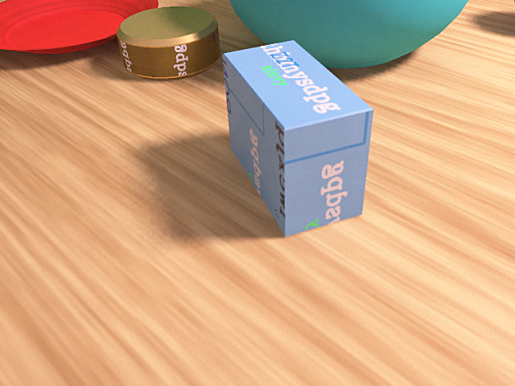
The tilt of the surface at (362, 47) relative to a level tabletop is 55°.
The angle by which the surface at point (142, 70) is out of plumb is 0°.
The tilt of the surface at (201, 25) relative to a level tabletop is 1°.
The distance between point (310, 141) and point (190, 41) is 0.21 m.
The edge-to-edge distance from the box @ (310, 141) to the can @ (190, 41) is 0.11 m.
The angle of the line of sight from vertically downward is 52°.
